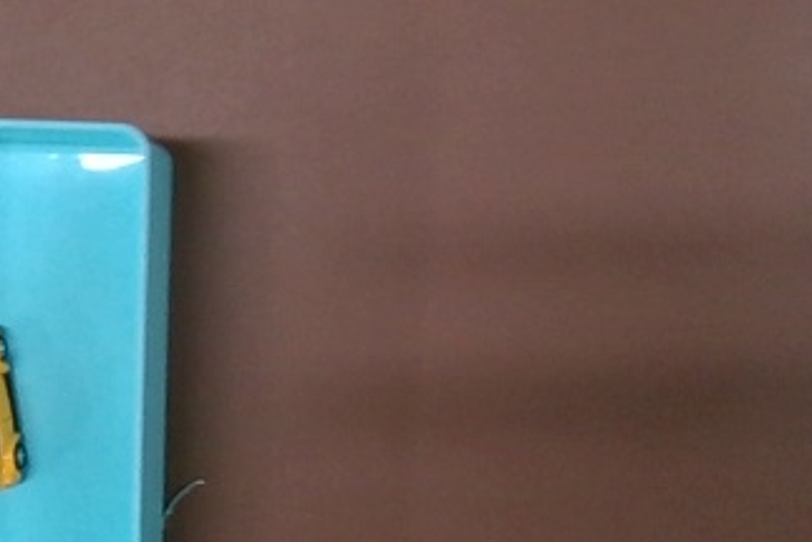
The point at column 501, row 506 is 0 millimeters above the tabletop.
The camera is 589 millimeters above the tabletop.
